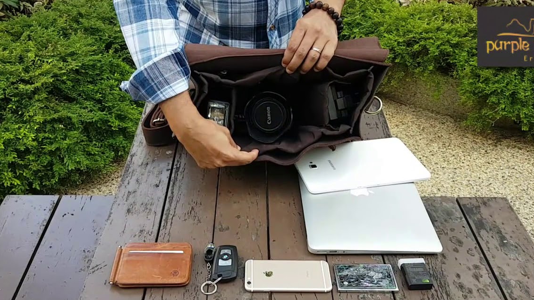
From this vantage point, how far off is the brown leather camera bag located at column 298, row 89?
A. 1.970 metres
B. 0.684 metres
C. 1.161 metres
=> C. 1.161 metres
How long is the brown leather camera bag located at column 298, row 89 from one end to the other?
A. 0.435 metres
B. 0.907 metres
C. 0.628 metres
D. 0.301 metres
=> A. 0.435 metres
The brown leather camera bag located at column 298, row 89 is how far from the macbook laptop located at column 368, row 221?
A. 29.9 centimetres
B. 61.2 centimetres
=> A. 29.9 centimetres
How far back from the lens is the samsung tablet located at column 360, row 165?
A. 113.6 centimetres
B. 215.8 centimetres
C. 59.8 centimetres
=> A. 113.6 centimetres
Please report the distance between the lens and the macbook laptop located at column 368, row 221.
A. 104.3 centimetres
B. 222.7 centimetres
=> A. 104.3 centimetres
